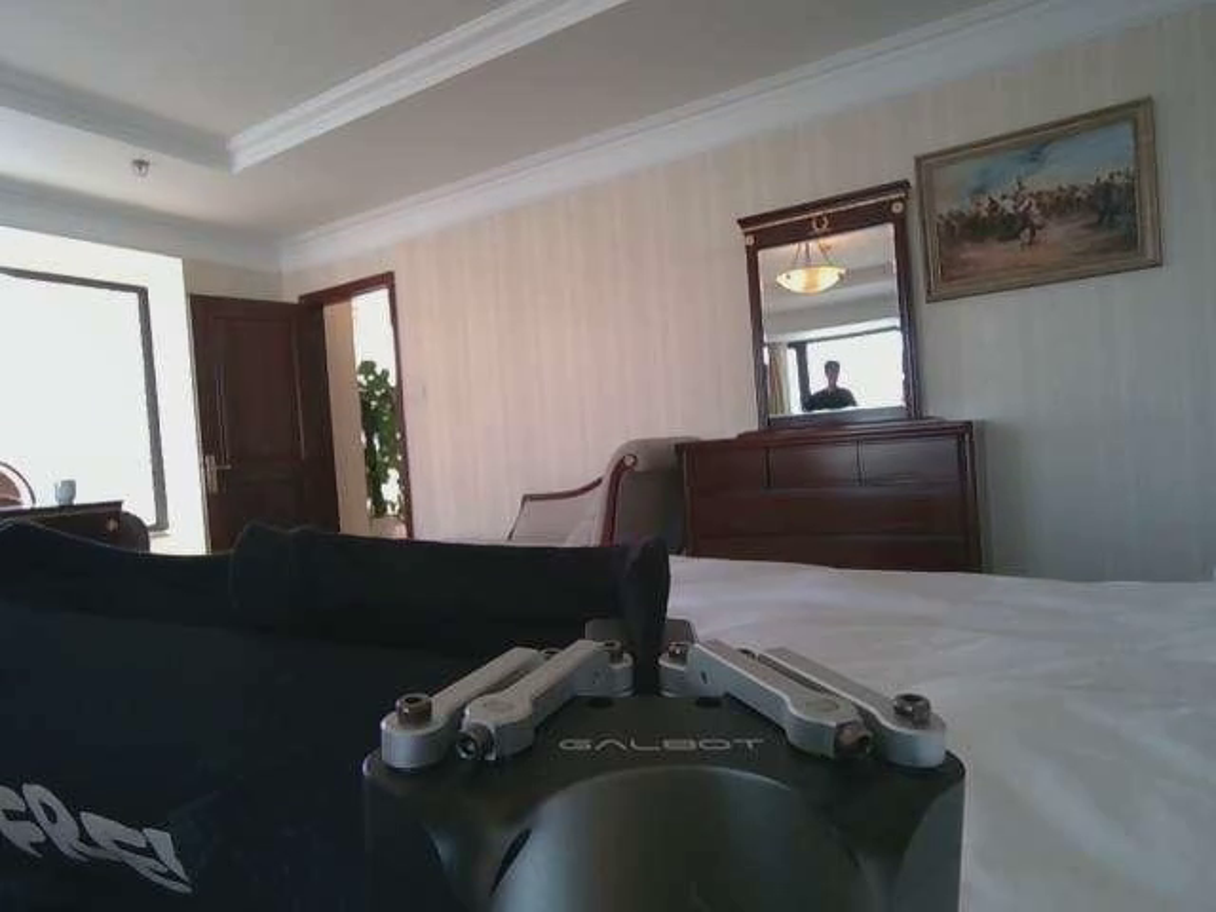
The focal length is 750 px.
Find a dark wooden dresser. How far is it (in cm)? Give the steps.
Pixel: (846, 494)
Edges: (684, 495), (975, 495)
Apparent span = 975 - 684 = 291 px
True span ≈ 111.4 cm
Distance from the camera = focal length × true span / apparent span = 750 × 111.4 / 291 = 287.1 cm
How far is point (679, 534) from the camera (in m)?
3.513
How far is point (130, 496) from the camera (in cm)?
488.6
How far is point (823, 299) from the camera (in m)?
3.263
